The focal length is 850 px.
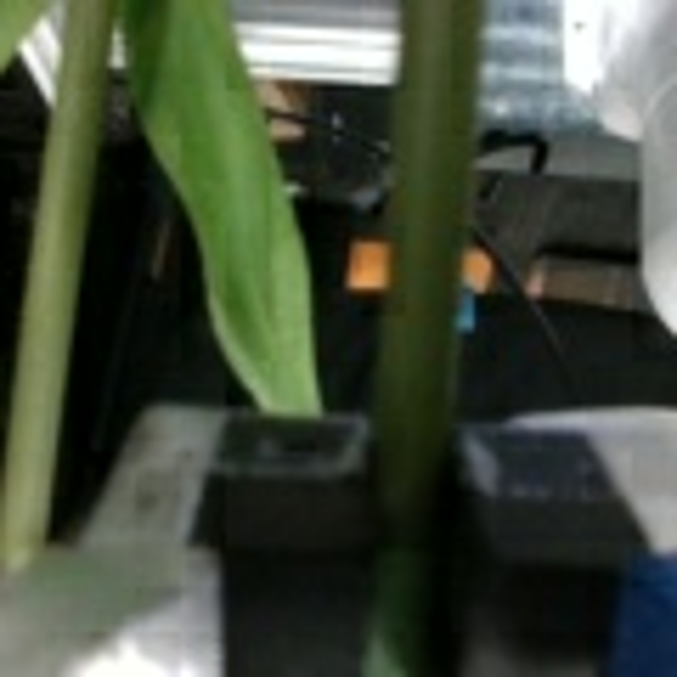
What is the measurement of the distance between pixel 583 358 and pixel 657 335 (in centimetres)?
9.8

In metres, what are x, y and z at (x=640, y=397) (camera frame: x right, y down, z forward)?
(0.333, 0.040, 1.041)

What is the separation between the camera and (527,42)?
53.5 cm

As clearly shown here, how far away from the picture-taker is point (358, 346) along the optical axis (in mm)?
1106

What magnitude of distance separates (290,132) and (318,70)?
2.770 feet

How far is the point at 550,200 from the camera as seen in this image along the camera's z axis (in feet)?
6.590

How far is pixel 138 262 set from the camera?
115.8cm

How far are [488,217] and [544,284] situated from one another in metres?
0.225

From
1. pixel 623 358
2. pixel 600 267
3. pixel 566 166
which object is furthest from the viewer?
pixel 600 267

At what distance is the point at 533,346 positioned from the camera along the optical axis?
1.106 meters

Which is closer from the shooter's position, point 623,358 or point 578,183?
point 623,358

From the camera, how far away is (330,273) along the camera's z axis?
2135mm

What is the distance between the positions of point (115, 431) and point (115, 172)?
38.1 cm

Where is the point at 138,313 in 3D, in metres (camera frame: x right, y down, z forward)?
(-0.301, -0.069, 1.134)

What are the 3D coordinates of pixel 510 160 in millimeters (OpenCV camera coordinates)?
(284, -401, 1679)

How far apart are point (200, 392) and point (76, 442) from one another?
0.163m

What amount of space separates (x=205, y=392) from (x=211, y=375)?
0.079 feet

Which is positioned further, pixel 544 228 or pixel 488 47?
pixel 544 228

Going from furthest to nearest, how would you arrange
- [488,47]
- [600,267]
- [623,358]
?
[600,267]
[623,358]
[488,47]

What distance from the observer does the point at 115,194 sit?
119.0cm

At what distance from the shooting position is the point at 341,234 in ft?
7.095

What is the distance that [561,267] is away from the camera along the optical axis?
7.080 ft

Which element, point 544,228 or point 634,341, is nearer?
point 634,341
